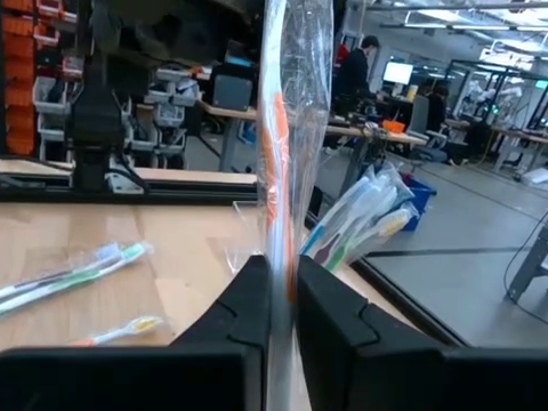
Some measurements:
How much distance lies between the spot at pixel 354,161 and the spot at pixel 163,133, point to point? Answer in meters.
1.64 metres
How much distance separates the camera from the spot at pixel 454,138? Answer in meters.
5.67 metres
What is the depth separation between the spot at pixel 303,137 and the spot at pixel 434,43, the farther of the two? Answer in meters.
5.17 metres
